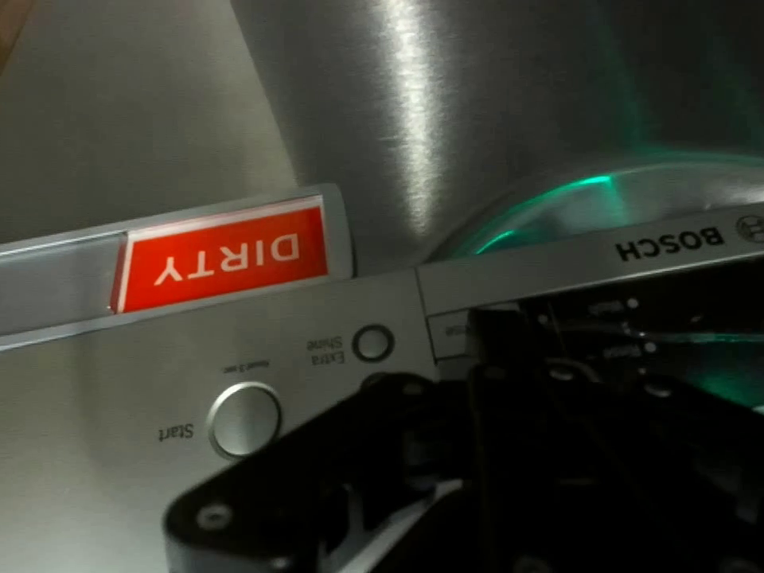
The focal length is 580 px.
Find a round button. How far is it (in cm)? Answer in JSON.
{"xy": [245, 415], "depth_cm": 17.5}
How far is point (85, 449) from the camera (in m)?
0.177
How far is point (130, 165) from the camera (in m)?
0.267
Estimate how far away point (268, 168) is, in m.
0.257
